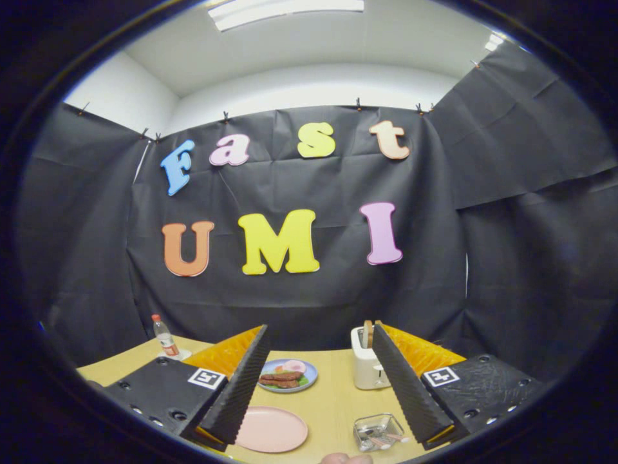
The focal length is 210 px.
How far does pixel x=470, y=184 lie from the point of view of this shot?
The camera is 0.731 metres from pixel x=470, y=184.

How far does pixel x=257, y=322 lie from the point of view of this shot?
The camera is 0.810 metres from pixel x=257, y=322.

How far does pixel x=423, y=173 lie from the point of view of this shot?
The camera is 0.921 metres from pixel x=423, y=173.

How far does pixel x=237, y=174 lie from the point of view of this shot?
The camera is 0.979 metres from pixel x=237, y=174.

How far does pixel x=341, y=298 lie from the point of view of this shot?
The camera is 0.820 metres from pixel x=341, y=298.

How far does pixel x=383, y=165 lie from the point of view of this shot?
The camera is 0.976 metres from pixel x=383, y=165.

